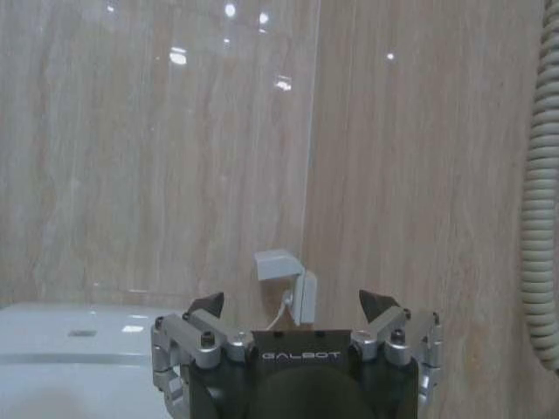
Operator: Find the real distance, not the image one, between the surface at column 295, row 112 and the surface at column 541, row 299. Use a full sentence.
Robot: Going straight from the surface at column 295, row 112 to the surface at column 541, row 299 covers 74.1 centimeters.
Operator: Is the surface at column 473, row 306 in excess of 20 centimeters from the lens?
Robot: yes
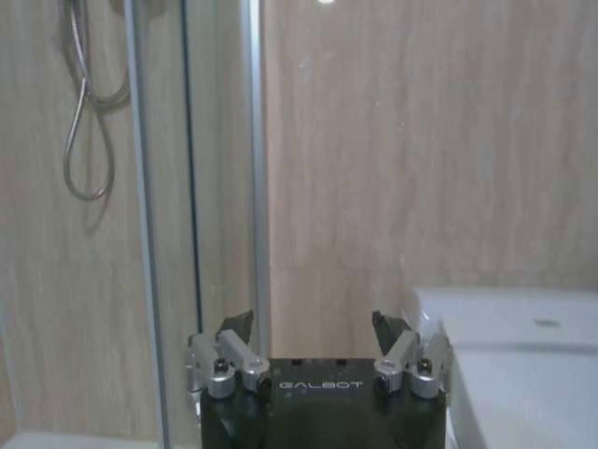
Operator: Find the real distance, not the image one, between the surface at column 464, row 166 and the surface at column 309, row 68. Use a full sentence.
Robot: Going straight from the surface at column 464, row 166 to the surface at column 309, row 68 covers 44.8 centimeters.
Operator: Is the surface at column 309, row 68 in excess of 50 centimeters from the lens?
Robot: yes
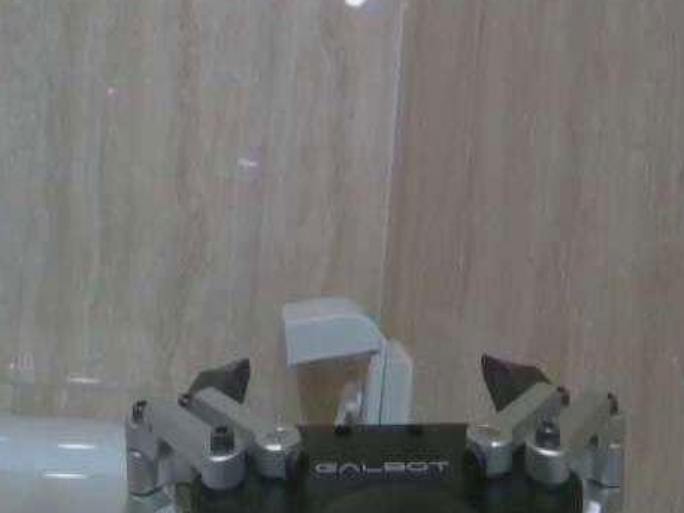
Operator: Find the real distance, not the image one, between the surface at column 406, row 391 and the surface at column 156, row 209. Use a full sentence.
Robot: Going straight from the surface at column 406, row 391 to the surface at column 156, row 209 covers 37.6 centimeters.
Operator: Is the surface at column 598, row 249 in excess of 55 centimeters from the lens?
Robot: no
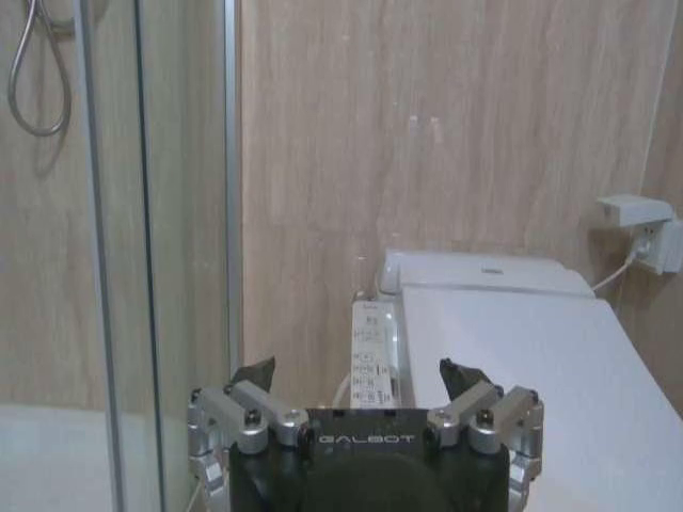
Operator: Find the real distance, not the image one, between the surface at column 503, row 89 and the surface at column 162, row 107. Use a full sentence.
Robot: Going straight from the surface at column 503, row 89 to the surface at column 162, row 107 covers 78.2 centimeters.
Operator: Is the surface at column 353, row 159 in excess of 60 centimeters from the lens?
Robot: yes
